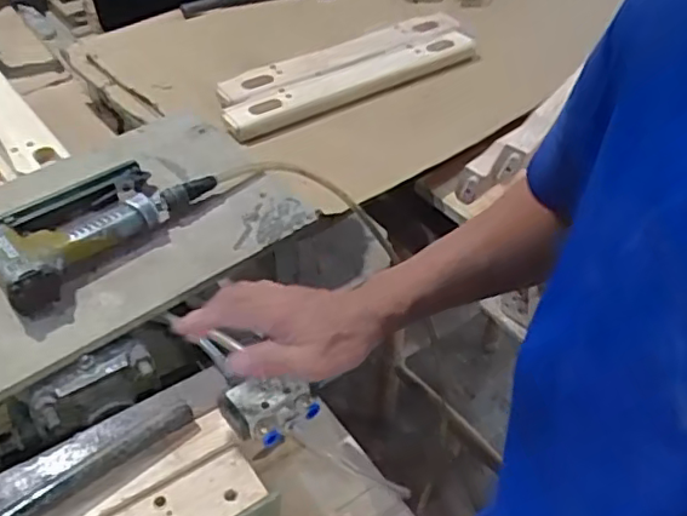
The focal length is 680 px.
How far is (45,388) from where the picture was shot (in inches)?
24.18

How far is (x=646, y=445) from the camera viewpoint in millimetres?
293

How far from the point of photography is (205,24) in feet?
4.444

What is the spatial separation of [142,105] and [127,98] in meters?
0.028

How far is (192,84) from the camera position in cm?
137.3

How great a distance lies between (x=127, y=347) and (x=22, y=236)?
16.2cm

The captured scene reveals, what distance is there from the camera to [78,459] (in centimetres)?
59.0

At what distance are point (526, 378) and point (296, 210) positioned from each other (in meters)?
0.399

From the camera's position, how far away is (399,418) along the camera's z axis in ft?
5.162

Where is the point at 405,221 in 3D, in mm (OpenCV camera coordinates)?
(106, -63, 1180)

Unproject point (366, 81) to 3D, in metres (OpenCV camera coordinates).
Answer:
(0.038, -0.294, 1.145)

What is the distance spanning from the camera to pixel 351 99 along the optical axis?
1.126 meters

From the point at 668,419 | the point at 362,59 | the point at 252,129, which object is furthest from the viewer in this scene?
the point at 362,59

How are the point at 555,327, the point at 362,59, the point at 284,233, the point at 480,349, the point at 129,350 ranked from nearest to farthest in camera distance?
1. the point at 555,327
2. the point at 129,350
3. the point at 284,233
4. the point at 362,59
5. the point at 480,349

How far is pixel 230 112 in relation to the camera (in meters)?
1.055

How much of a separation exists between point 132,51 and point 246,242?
75.6 cm

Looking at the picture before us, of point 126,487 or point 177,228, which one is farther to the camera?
point 177,228

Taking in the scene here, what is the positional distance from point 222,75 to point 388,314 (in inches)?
39.66

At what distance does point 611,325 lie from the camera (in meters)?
0.313

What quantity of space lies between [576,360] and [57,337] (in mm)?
482

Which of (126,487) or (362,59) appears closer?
(126,487)

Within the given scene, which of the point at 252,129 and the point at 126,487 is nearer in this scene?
the point at 126,487

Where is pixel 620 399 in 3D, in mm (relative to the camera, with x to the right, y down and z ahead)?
(124, 63, 309)
